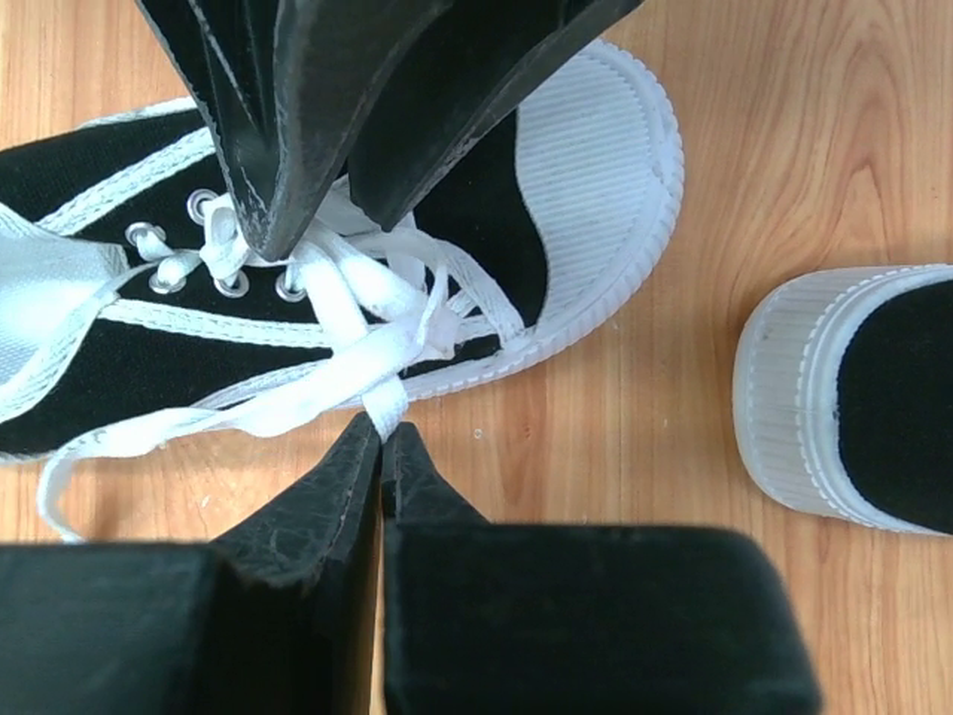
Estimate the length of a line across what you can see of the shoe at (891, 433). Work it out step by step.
Physical span ≈ 6.8 cm
Edge pixels: (891, 268), (891, 529)
Span in pixels = 529 − 268 = 261 px
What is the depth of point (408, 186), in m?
0.130
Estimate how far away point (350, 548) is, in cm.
7.9
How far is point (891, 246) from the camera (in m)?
0.204
